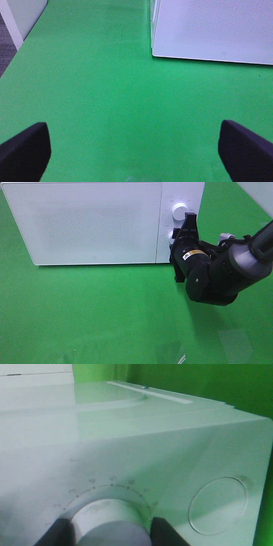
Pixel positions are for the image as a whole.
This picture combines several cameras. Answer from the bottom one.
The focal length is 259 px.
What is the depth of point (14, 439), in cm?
10.9
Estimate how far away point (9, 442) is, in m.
0.106
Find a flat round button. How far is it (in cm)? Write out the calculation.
Pixel: (218, 506)
Edges: (194, 530), (240, 481)
Size in pixels = √((240 - 194)² + (530 - 481)²) = 67 px
True size ≈ 3.3 cm
Depth = focal length · true size / size in pixels = 259 · 3.3 / 67 = 12.8 cm
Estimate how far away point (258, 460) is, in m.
0.127
